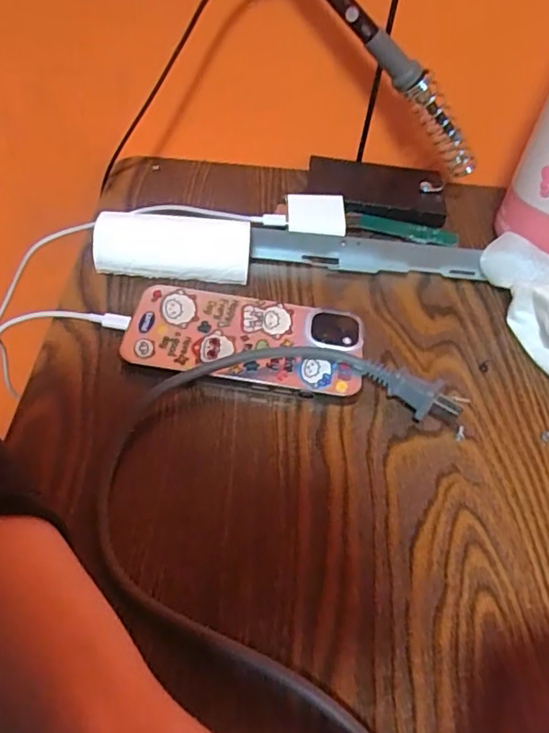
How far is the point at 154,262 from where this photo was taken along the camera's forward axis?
38.4 cm

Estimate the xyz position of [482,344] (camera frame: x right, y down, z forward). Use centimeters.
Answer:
(13.8, -1.5, 38.7)

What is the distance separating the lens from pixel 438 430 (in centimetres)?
33.5

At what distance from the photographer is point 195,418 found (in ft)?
1.08

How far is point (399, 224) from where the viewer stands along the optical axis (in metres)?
0.46

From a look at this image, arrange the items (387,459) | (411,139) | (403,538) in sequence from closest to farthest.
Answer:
(403,538) → (387,459) → (411,139)

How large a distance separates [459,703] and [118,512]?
0.17 m

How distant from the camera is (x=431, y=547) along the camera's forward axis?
28.9 centimetres

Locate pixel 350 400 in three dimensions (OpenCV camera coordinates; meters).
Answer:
(0.044, 0.020, 0.341)

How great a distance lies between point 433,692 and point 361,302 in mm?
239

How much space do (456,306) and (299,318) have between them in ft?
0.39

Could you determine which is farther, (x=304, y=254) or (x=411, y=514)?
(x=304, y=254)

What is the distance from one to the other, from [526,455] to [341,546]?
0.12 metres

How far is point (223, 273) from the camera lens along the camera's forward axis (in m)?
0.39

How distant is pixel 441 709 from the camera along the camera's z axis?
9.54 inches

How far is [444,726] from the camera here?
0.24m

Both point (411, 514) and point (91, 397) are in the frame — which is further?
point (91, 397)

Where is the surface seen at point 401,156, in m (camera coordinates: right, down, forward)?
(0.110, -0.181, 0.497)

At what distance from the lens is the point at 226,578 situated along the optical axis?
0.27 meters

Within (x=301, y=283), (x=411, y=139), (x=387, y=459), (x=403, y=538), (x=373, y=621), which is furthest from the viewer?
(x=411, y=139)

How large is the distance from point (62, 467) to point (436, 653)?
0.20 meters

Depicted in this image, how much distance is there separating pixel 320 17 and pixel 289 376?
315 millimetres

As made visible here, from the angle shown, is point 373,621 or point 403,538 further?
point 403,538
